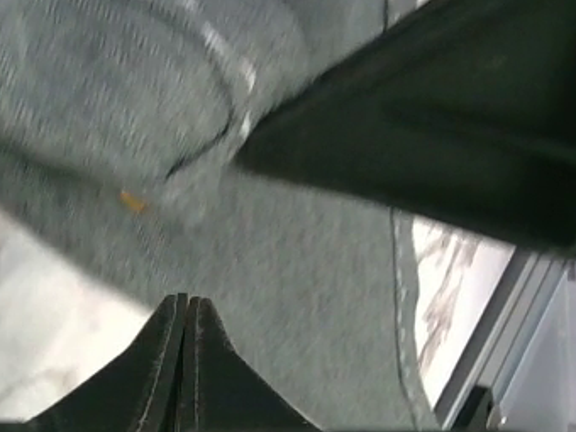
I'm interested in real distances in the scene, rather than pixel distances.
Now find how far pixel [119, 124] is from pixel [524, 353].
50cm
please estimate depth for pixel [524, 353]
56cm
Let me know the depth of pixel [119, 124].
14cm
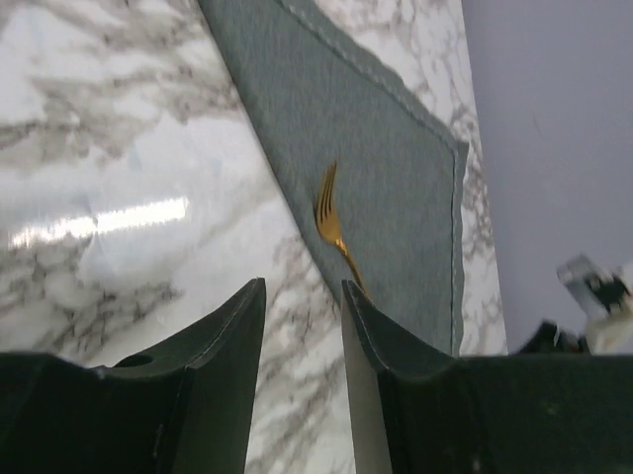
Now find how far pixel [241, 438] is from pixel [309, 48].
29cm
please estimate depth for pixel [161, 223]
21cm
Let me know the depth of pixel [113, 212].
19cm
